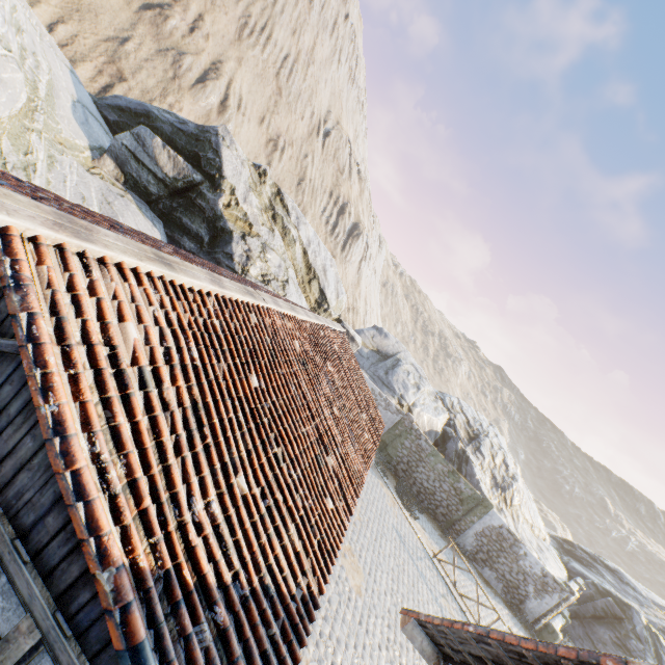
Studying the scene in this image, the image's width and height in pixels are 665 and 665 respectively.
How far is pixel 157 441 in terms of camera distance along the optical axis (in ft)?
9.08

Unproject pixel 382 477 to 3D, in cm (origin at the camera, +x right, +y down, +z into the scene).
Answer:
(277, 797, 1828)

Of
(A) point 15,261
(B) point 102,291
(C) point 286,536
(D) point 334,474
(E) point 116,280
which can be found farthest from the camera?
(D) point 334,474

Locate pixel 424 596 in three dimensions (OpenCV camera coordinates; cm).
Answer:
(340, 977, 1228)

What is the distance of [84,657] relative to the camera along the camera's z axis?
81.4 inches

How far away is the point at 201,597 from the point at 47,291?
8.44 ft

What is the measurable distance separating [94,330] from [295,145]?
46.1m

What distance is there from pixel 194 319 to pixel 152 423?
159 cm

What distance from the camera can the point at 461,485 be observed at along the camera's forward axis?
1952 cm

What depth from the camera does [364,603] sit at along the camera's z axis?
9477mm

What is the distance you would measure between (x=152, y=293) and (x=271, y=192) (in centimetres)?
1695

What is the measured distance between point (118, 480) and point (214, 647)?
55.9 inches

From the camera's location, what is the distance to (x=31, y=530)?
2.25 meters

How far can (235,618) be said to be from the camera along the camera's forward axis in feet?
8.93

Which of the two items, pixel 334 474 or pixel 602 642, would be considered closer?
pixel 334 474

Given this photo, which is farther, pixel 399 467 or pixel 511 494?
pixel 511 494

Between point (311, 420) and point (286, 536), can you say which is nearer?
point (286, 536)

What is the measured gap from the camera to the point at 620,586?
93.8 feet

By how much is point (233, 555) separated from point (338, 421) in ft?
15.7

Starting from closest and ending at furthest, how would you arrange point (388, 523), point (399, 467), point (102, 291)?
1. point (102, 291)
2. point (388, 523)
3. point (399, 467)

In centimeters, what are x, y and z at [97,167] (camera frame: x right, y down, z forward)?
(-941, -659, 1330)

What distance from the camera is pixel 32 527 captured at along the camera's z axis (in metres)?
2.24

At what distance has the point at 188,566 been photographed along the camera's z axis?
257 centimetres
